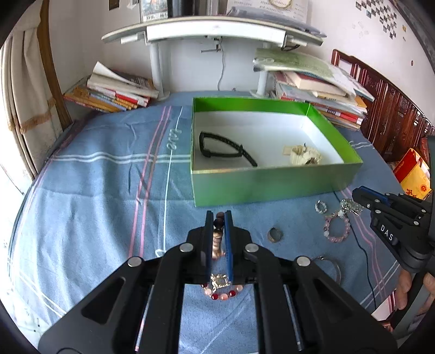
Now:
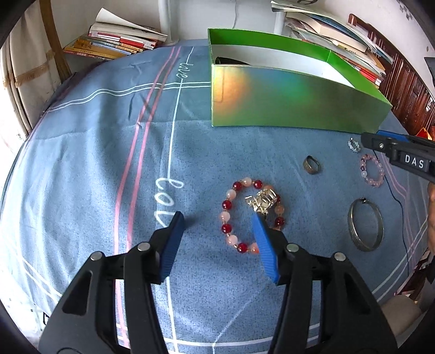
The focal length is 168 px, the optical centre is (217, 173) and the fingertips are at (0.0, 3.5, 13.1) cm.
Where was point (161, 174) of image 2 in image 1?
[159, 246]
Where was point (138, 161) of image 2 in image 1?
[140, 234]
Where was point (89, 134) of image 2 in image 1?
[97, 201]
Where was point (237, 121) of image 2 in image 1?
[215, 202]
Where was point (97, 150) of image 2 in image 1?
[106, 220]
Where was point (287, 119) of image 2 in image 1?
[256, 197]
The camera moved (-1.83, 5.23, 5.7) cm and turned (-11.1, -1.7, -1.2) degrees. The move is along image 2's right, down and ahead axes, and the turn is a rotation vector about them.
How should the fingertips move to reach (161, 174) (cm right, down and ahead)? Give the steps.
In image 1: (159, 246)
Lens distortion: too large to triangulate
Depth by eye ≈ 14.9 cm
Right of the camera = (x - centre x) · depth / focal length = (161 - 217) · 14.9 / 168 = -5.0 cm
Down from the camera = (y - centre y) · depth / focal length = (174 - 173) · 14.9 / 168 = 0.1 cm
Offset = (right, down, depth) - fingertips = (-5.0, 0.1, 14.9) - (0.0, 3.5, 13.1) = (-5.0, -3.4, 1.8) cm
Would the fingertips close on that exact spot? no
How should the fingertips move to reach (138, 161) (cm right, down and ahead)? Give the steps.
In image 1: (140, 234)
Lens distortion: too large to triangulate
Depth by eye ≈ 15.6 cm
Right of the camera ≈ -8.0 cm
Down from the camera ≈ -1.2 cm
Offset = (right, down, depth) - fingertips = (-8.0, -1.2, 15.6) - (0.0, 3.5, 13.1) = (-8.0, -4.7, 2.5) cm
Would the fingertips close on that exact spot? no
